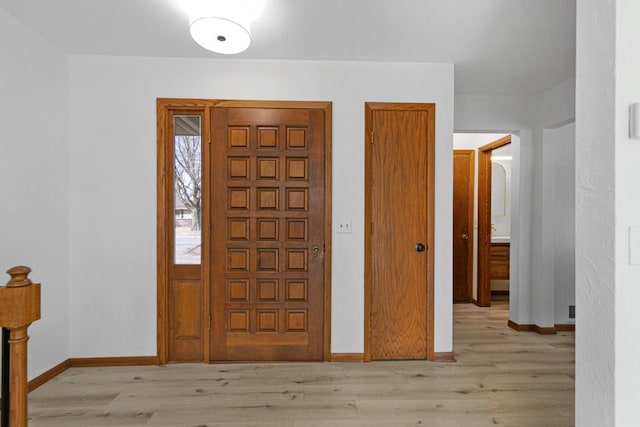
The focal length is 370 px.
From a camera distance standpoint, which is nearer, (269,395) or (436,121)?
(269,395)

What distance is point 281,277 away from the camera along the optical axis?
9.59ft

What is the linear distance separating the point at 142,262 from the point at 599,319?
284 cm

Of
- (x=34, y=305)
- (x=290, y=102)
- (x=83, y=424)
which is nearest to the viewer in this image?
(x=34, y=305)

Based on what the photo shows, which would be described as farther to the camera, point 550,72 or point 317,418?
point 550,72

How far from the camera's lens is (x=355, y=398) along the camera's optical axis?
7.74 feet

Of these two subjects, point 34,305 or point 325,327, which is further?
point 325,327

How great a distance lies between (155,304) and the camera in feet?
9.41

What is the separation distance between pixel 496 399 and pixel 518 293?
72.8 inches

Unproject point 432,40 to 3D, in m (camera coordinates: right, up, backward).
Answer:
(0.78, 1.21, -2.55)

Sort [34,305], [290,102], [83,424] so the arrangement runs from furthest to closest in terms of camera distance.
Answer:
[290,102] → [83,424] → [34,305]

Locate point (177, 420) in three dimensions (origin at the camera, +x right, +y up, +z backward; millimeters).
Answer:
(-822, -1193, -2107)

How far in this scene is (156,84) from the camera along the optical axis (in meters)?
2.86

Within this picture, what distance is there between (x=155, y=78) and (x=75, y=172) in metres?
0.96

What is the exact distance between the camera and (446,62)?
2924mm

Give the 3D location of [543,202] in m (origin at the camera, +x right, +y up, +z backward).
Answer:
(2.30, 0.11, -3.76)

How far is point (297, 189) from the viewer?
2.92 meters

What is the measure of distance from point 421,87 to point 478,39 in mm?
534

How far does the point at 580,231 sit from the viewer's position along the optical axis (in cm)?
125

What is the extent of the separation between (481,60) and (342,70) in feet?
3.60

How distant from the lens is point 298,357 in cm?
291

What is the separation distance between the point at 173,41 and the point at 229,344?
2.31 m

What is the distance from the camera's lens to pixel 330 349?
2.92 metres
